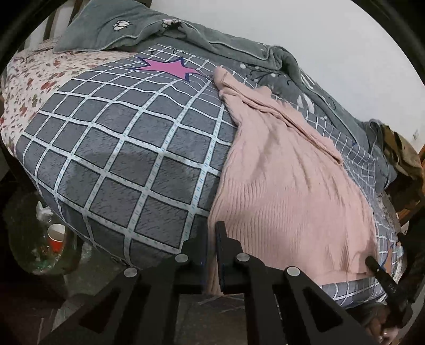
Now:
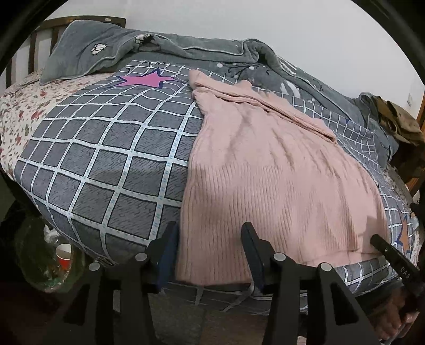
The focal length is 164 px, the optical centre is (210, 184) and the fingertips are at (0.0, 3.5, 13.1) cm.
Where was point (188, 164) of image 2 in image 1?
[221, 175]
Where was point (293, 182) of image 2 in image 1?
[308, 205]
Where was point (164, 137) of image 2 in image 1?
[199, 141]
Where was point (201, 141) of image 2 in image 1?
[235, 153]
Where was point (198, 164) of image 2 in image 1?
[230, 178]
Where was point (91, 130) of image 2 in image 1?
[115, 116]
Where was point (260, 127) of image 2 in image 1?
[285, 145]
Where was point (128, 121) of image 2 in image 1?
[159, 114]
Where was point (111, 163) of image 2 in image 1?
[138, 160]
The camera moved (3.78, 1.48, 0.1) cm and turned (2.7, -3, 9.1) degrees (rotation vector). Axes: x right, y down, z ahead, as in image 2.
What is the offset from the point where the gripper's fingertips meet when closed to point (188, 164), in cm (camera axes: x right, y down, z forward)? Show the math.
Match in image 1: (221, 175)
Lens distortion: small
With the camera's turn undone = (221, 175) rotated by (-2.7, 3, -9.1) degrees = (229, 180)
Parallax in x = 229 - 188 = 41 px
Pixels from centre = 229 - 210 = 19 px
Depth = (focal length * move right - pixels from centre * move ahead) / parallax = (164 * 3.78 - 19 * 0.1) / 41 = (619.92 - 1.9) / 41 = 618.02 / 41 = 15.1 cm
Right of the camera = (x - centre x) * depth / focal length = (188 - 210) * 15.1 / 164 = -2.0 cm
Down from the camera = (y - centre y) * depth / focal length = (164 - 184) * 15.1 / 164 = -1.8 cm
Offset = (right, down, depth) - fingertips = (-2.0, -1.8, 15.1) - (0.0, 3.5, 13.1) = (-2.0, -5.3, 2.0) cm
Between the fingers? no
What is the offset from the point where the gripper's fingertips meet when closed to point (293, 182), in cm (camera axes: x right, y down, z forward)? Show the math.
Match in image 1: (308, 205)
Lens distortion: too large to triangulate
Estimated depth: about 15.0 cm
Right of the camera: about 8.5 cm
Down from the camera: about -0.2 cm
Offset = (right, down, depth) - fingertips = (8.5, -0.2, 15.0) - (0.0, 3.5, 13.1) = (8.5, -3.7, 1.9) cm
Between the fingers? no
